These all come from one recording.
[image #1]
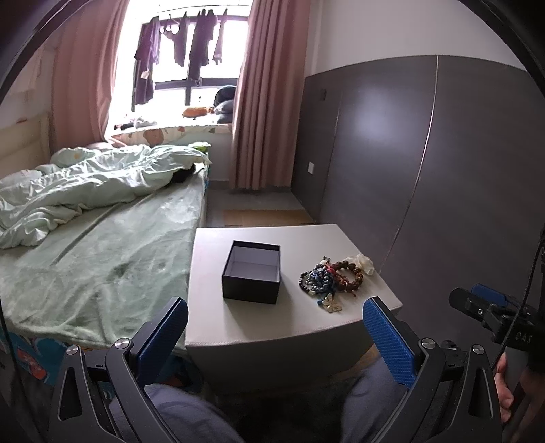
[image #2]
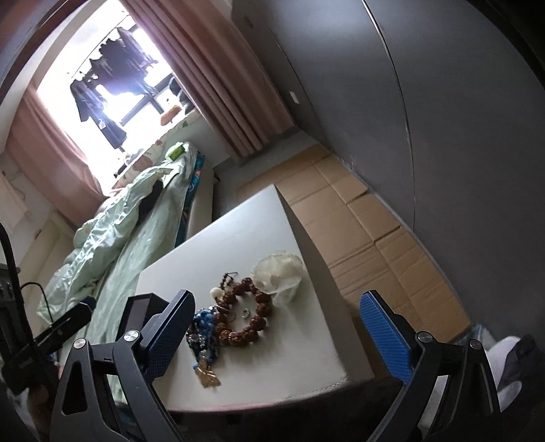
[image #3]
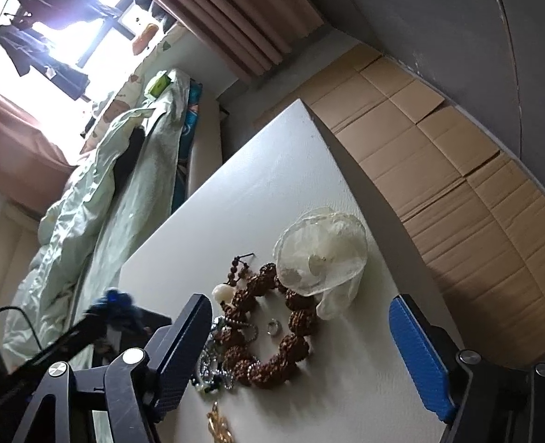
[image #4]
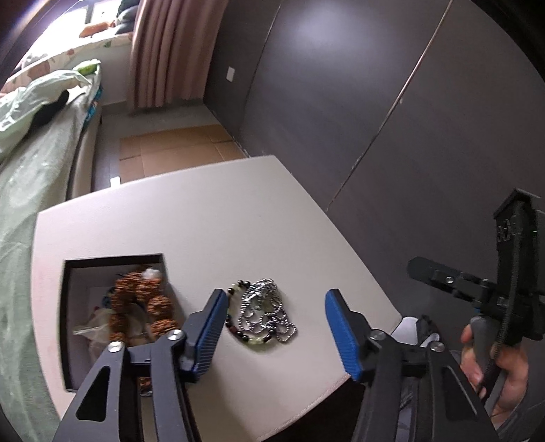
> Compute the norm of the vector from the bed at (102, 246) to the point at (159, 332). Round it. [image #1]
Estimated: 56 centimeters.
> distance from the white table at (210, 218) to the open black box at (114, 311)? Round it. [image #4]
Estimated: 17 centimeters.
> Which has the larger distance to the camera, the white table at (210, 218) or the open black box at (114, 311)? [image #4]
My answer is the white table.
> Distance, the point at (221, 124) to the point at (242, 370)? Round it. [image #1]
Close to 186 centimeters.
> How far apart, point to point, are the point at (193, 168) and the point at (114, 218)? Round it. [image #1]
About 51 centimeters apart.
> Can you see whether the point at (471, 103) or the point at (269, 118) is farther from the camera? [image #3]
The point at (269, 118) is deeper.
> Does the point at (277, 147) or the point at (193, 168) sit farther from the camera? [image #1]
Probably the point at (277, 147).
